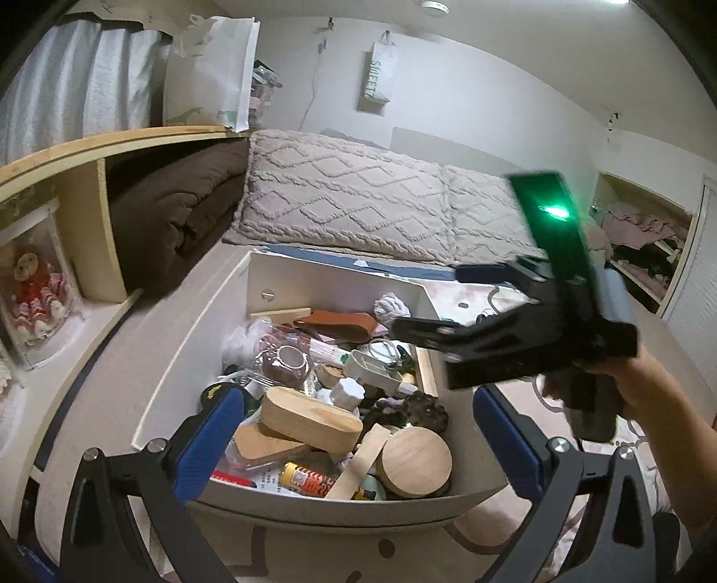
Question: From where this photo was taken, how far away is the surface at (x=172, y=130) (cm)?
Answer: 36.9 cm.

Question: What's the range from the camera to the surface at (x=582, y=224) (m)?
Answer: 0.091 m.

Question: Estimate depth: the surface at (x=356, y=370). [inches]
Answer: 10.7 in.

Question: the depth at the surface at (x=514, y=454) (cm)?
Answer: 7.1 cm.

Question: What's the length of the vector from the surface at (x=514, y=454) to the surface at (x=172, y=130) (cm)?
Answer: 64.7 cm.

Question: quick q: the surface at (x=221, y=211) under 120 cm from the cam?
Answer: Yes.

